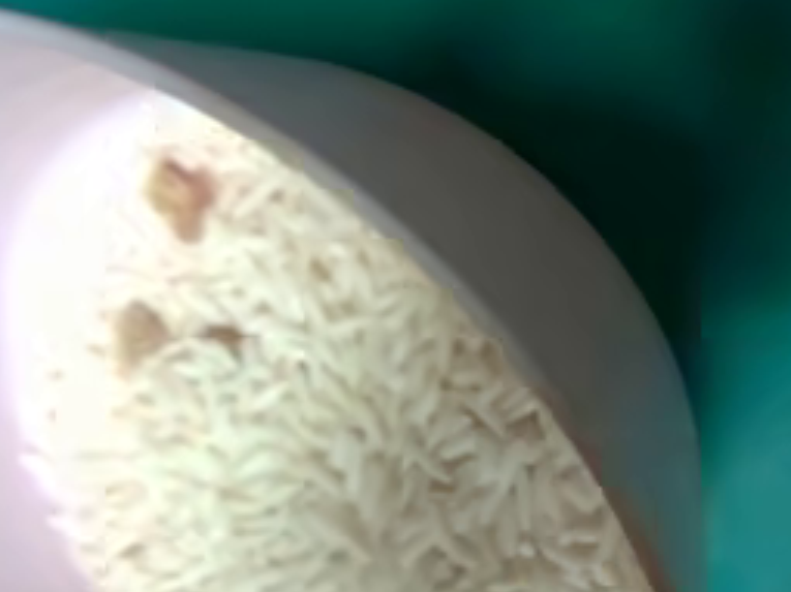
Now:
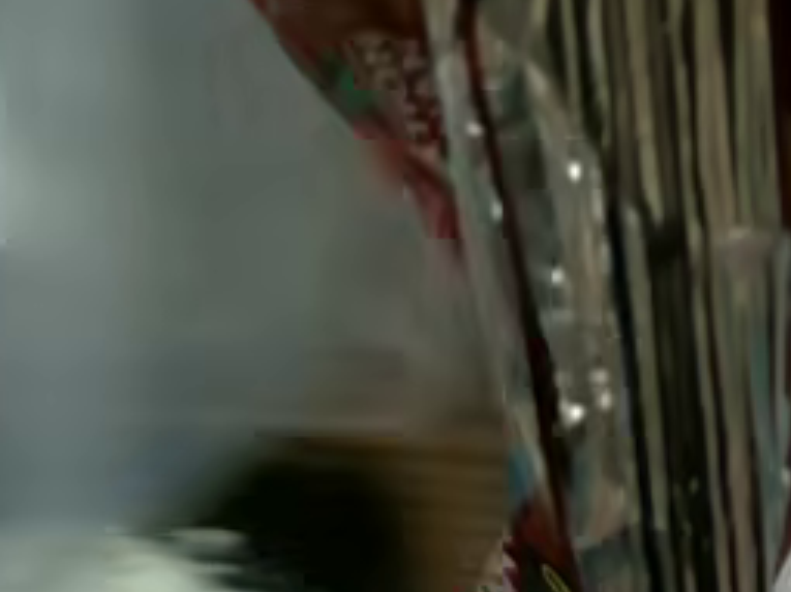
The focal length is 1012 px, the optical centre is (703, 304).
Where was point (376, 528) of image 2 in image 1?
out of view
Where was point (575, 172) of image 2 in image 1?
moved
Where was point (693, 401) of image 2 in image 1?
moved
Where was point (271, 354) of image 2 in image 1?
out of view
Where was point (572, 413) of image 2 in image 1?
moved
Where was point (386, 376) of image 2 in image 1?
out of view
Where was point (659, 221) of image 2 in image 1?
moved
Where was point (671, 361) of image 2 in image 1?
moved
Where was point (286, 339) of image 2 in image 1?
out of view
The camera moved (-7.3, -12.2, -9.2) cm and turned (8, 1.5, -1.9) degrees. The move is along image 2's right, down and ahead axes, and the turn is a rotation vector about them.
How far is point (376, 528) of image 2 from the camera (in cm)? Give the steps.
Match in image 1: out of view, so can't triangulate
Depth by eye ≈ 21.5 cm
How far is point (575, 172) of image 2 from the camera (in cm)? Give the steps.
Match in image 1: it moved, so can't triangulate
Depth by eye ≈ 6.4 cm
